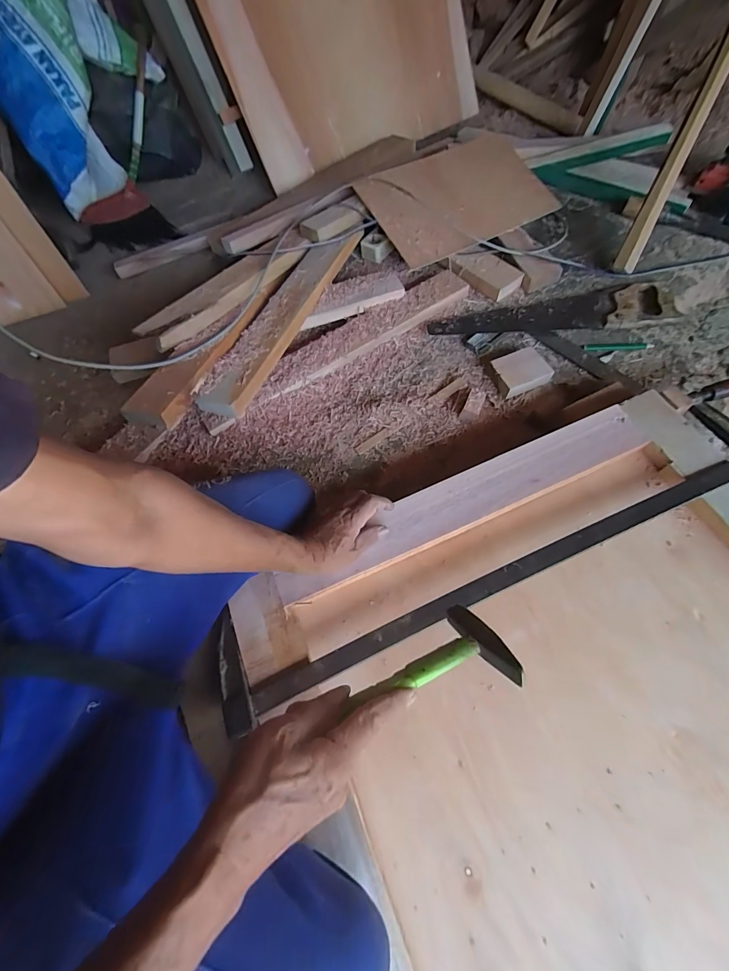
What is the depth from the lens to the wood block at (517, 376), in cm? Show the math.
Edges: (494, 382), (546, 361)
Real size across the line of sight ≈ 11.0 cm
Apparent size = √((546 - 494)² + (382 - 361)²) = 56 px
Focal length ≈ 380 px
Distance = focal length × real size / apparent size = 380 × 11.0 / 56 = 74.6 cm
